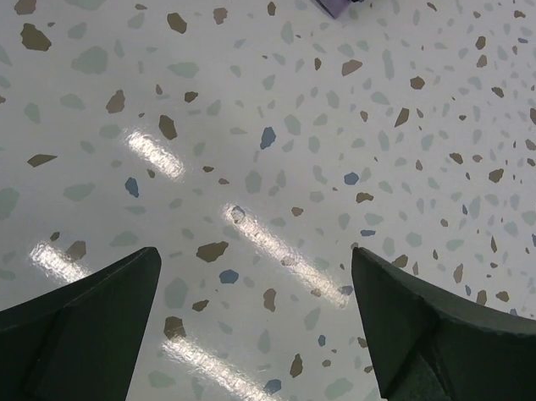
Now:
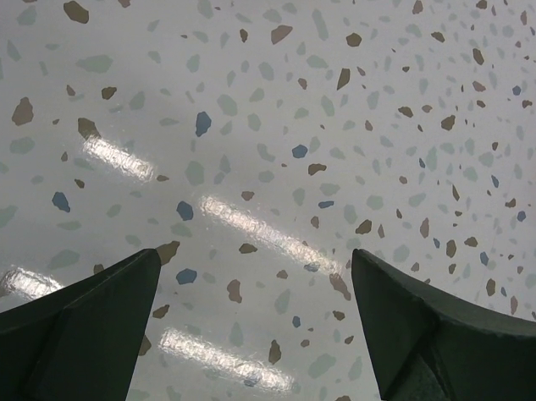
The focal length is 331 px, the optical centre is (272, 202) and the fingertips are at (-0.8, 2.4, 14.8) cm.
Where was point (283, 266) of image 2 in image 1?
[318, 284]
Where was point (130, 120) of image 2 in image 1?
[205, 124]
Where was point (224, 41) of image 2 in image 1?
[299, 66]
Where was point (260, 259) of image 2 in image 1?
[298, 273]
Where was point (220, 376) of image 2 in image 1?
[242, 379]
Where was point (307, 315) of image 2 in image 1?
[333, 336]
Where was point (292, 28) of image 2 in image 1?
[362, 64]
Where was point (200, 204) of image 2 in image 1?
[252, 211]
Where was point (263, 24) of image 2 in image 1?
[337, 56]
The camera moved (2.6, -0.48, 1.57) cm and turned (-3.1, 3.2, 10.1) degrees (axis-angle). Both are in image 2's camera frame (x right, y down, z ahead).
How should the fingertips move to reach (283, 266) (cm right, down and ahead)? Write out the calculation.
Match in image 1: (318, 284)
Lens distortion: small
Corrected for the turn = (318, 284) rotated by (3.1, -3.2, -10.1) degrees = (311, 257)
Parallax in x = 311 - 283 = 28 px
Pixels from centre = 311 - 272 = 39 px
Depth = (focal length * move right - pixels from centre * move ahead) / parallax = (331 * 2.6 - 39 * 1.57) / 28 = (860.6 - 61.23) / 28 = 799.37 / 28 = 28.5 cm
Right of the camera = (x - centre x) * depth / focal length = (283 - 272) * 28.5 / 331 = 0.9 cm
Down from the camera = (y - centre y) * depth / focal length = (266 - 202) * 28.5 / 331 = 5.5 cm
From the fingertips = (right, down, depth) - fingertips = (0.9, 5.5, 28.5) - (-0.8, 2.4, 14.8) = (1.7, 3.1, 13.7) cm
Would the fingertips close on that exact spot? no
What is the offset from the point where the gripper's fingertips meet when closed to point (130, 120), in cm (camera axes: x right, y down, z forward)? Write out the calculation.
Match in image 1: (205, 124)
Lens distortion: small
Corrected for the turn = (205, 124) rotated by (3.1, -3.2, -10.1) degrees = (170, 119)
Parallax in x = 170 - 130 = 40 px
Pixels from centre = 170 - 272 = -102 px
Depth = (focal length * move right - pixels from centre * move ahead) / parallax = (331 * 2.6 - (-102) * 1.57) / 40 = (860.6 - (-160.14)) / 40 = 1020.74 / 40 = 25.5 cm
Right of the camera = (x - centre x) * depth / focal length = (130 - 272) * 25.5 / 331 = -10.9 cm
Down from the camera = (y - centre y) * depth / focal length = (120 - 202) * 25.5 / 331 = -6.3 cm
From the fingertips = (right, down, depth) - fingertips = (-10.9, -6.3, 25.5) - (-0.8, 2.4, 14.8) = (-10.1, -8.7, 10.7) cm
Would the fingertips close on that exact spot? no
